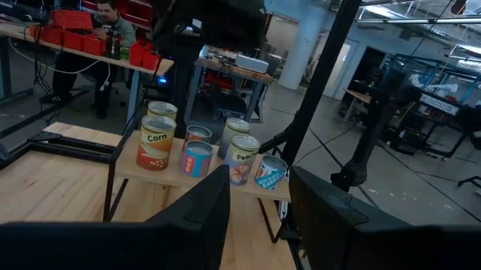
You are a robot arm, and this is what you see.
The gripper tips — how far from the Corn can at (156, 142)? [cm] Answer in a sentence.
From the end effector fingertips to the Corn can at (156, 142) it is 41.1 centimeters.
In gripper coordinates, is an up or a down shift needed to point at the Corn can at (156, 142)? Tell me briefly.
The gripper should go down.
